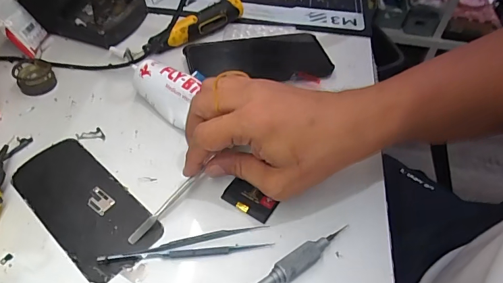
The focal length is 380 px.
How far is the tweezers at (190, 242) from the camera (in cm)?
30.1
